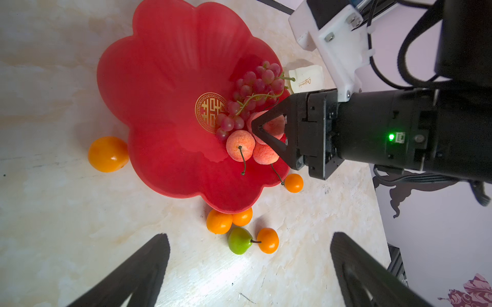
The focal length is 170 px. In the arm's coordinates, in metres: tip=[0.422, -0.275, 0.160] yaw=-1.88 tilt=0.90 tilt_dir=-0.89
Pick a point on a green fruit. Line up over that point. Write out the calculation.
Green fruit: at (239, 239)
Where the gripper would land: (178, 216)
Gap right in the picture ≈ 0.075 m
Gap up in the picture ≈ -0.030 m
Picture right, in the arm's axes = (cos(yaw), sin(yaw)) = (cos(-1.88), sin(-1.88)) = (-0.304, -0.953)
Picture up, in the arm's axes = (-sin(yaw), cos(yaw)) = (0.953, -0.304)
Move = gap right * picture right + gap up * picture up = 0.075 * (-0.304, -0.953) + (-0.030) * (0.953, -0.304) = (-0.051, -0.062) m
Target = tip + move = (0.422, -0.275) + (-0.051, -0.062) = (0.371, -0.337) m
Length of the move = sqrt((-0.051)^2 + (-0.062)^2) = 0.080 m
Lined up before the move (within 0.02 m)? 0.080 >= 0.02, so no
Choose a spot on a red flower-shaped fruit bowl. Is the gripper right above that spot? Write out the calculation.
Red flower-shaped fruit bowl: at (190, 49)
Where the gripper would land: (178, 216)
Gap right in the picture ≈ -0.009 m (as if seen from straight overhead; perspective puts the point's pixel right of the landing spot)
Gap up in the picture ≈ 0.203 m
Picture right, in the arm's axes = (cos(yaw), sin(yaw)) = (cos(-1.88), sin(-1.88)) = (-0.304, -0.953)
Picture up, in the arm's axes = (-sin(yaw), cos(yaw)) = (0.953, -0.304)
Move = gap right * picture right + gap up * picture up = -0.009 * (-0.304, -0.953) + 0.203 * (0.953, -0.304) = (0.196, -0.053) m
Target = tip + move = (0.422, -0.275) + (0.196, -0.053) = (0.618, -0.328) m
Length of the move = sqrt(0.196^2 + (-0.053)^2) = 0.203 m
Lined up (within 0.02 m)? 0.203 >= 0.02, so no
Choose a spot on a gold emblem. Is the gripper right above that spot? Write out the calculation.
Gold emblem: at (211, 102)
Where the gripper would land: (178, 216)
Gap right in the picture ≈ 0.032 m
Gap up in the picture ≈ 0.148 m
Picture right, in the arm's axes = (cos(yaw), sin(yaw)) = (cos(-1.88), sin(-1.88)) = (-0.304, -0.953)
Picture up, in the arm's axes = (-sin(yaw), cos(yaw)) = (0.953, -0.304)
Move = gap right * picture right + gap up * picture up = 0.032 * (-0.304, -0.953) + 0.148 * (0.953, -0.304) = (0.131, -0.075) m
Target = tip + move = (0.422, -0.275) + (0.131, -0.075) = (0.553, -0.350) m
Length of the move = sqrt(0.131^2 + (-0.075)^2) = 0.151 m
Lined up (within 0.02 m)? 0.151 >= 0.02, so no
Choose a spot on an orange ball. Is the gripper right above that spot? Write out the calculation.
Orange ball: at (108, 157)
Where the gripper would land: (178, 216)
Gap right in the picture ≈ -0.075 m
Gap up in the picture ≈ 0.056 m
Picture right, in the arm's axes = (cos(yaw), sin(yaw)) = (cos(-1.88), sin(-1.88)) = (-0.304, -0.953)
Picture up, in the arm's axes = (-sin(yaw), cos(yaw)) = (0.953, -0.304)
Move = gap right * picture right + gap up * picture up = -0.075 * (-0.304, -0.953) + 0.056 * (0.953, -0.304) = (0.076, 0.054) m
Target = tip + move = (0.422, -0.275) + (0.076, 0.054) = (0.498, -0.221) m
Length of the move = sqrt(0.076^2 + 0.054^2) = 0.093 m
Lined up (within 0.02 m)? 0.093 >= 0.02, so no
